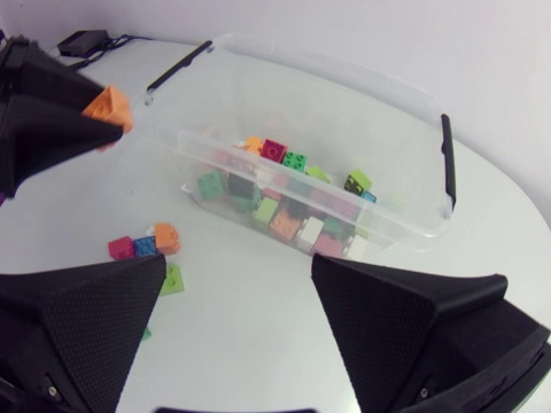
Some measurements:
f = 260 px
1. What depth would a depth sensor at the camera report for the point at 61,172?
~36.9 centimeters
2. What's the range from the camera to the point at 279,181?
~17.4 centimeters
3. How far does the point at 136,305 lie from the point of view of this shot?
~7.3 centimeters
